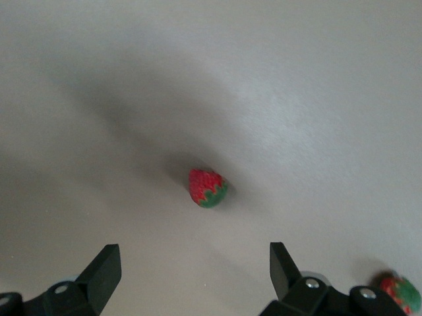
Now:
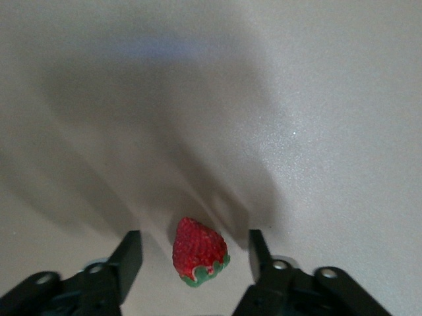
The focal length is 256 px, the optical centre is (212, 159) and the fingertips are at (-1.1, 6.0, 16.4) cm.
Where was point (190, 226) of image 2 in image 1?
[196, 172]
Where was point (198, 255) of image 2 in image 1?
[204, 184]
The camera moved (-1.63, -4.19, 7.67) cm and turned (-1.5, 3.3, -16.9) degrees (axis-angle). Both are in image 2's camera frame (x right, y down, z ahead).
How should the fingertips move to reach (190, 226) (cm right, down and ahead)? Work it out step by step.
Same point in image 1: (196, 172)
Lens distortion: small
Corrected for the turn = (196, 172) rotated by (1.5, -3.3, 16.9) degrees = (179, 158)
Parallax in y = 158 - 226 = -68 px
Pixels from centre = 158 - 159 = -1 px
Depth = (focal length * move down - pixels from centre * move ahead) / parallax = (256 * (-4.19) - (-1) * 7.67) / (-68) = (-1072.64 - (-7.67)) / (-68) = -1064.97 / (-68) = 15.7 cm
Right of the camera = (x - centre x) * depth / focal length = (190 - 212) * 15.7 / 256 = -1.3 cm
Down from the camera = (y - centre y) * depth / focal length = (226 - 159) * 15.7 / 256 = 4.1 cm
From the fingertips = (right, down, depth) - fingertips = (-1.3, 4.1, 15.7) - (-1.1, 6.0, 16.4) = (-0.2, -1.9, -0.7) cm
Between the fingers? no
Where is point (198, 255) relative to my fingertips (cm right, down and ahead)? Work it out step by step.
Same point in image 1: (204, 184)
Lens distortion: small
Corrected for the turn = (204, 184) rotated by (1.5, -3.3, 16.9) degrees = (183, 172)
Parallax in y = 172 - 255 = -83 px
Pixels from centre = 172 - 159 = 13 px
Depth = (focal length * move down - pixels from centre * move ahead) / parallax = (256 * (-4.19) - 13 * 7.67) / (-83) = (-1072.64 - 99.71) / (-83) = -1172.35 / (-83) = 14.1 cm
Right of the camera = (x - centre x) * depth / focal length = (198 - 212) * 14.1 / 256 = -0.8 cm
Down from the camera = (y - centre y) * depth / focal length = (255 - 159) * 14.1 / 256 = 5.3 cm
From the fingertips = (right, down, depth) - fingertips = (-0.8, 5.3, 14.1) - (-1.1, 6.0, 16.4) = (0.3, -0.7, -2.3) cm
Between the fingers? yes
